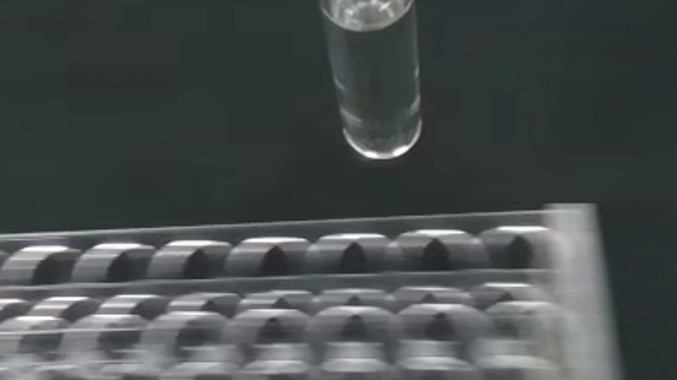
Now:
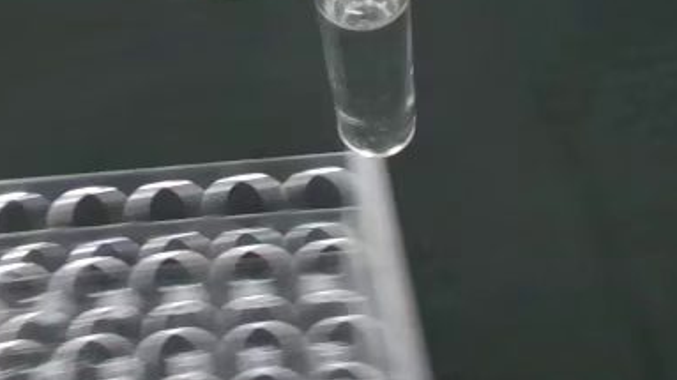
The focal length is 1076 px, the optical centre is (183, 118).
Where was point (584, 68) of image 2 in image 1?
out of view
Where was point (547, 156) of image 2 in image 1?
out of view
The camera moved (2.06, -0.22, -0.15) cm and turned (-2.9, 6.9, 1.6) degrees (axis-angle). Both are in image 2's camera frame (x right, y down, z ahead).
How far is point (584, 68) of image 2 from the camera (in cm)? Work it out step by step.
Match in image 1: out of view, so can't triangulate
Depth by eye ≈ 43.8 cm
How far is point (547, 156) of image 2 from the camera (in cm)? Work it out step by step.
Match in image 1: out of view, so can't triangulate
Depth by eye ≈ 41.6 cm
